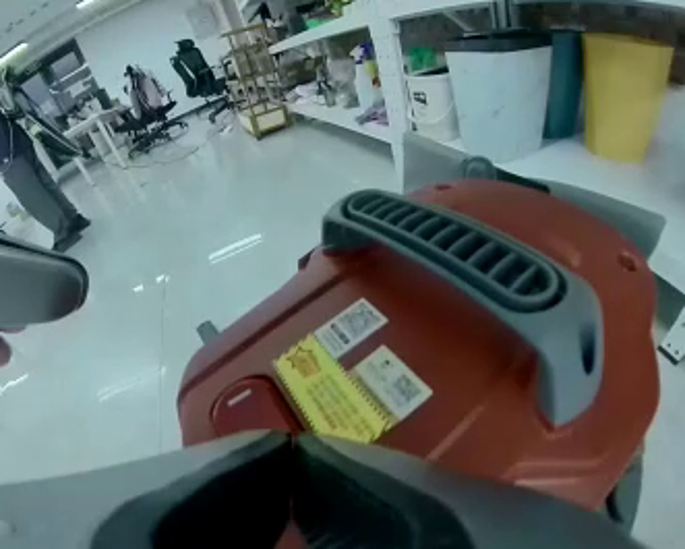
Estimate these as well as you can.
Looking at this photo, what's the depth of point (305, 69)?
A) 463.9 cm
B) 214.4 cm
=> B
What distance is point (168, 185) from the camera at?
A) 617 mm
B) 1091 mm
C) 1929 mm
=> C
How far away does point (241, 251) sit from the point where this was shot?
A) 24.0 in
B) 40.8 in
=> B
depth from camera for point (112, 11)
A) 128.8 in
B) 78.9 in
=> A
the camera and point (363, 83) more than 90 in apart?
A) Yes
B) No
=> B
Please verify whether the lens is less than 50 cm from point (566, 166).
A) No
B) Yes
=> A
